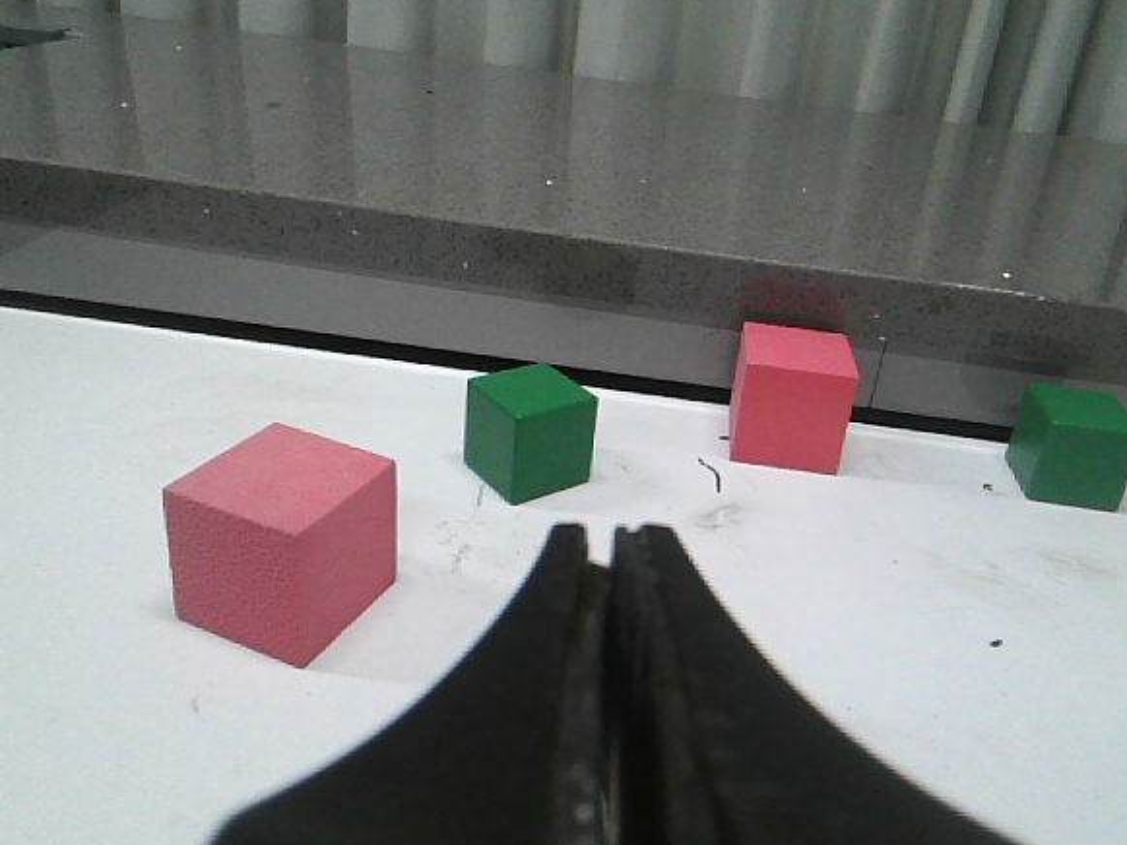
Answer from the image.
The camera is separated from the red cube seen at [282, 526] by 330 millimeters.
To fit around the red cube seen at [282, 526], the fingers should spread 93 millimeters.
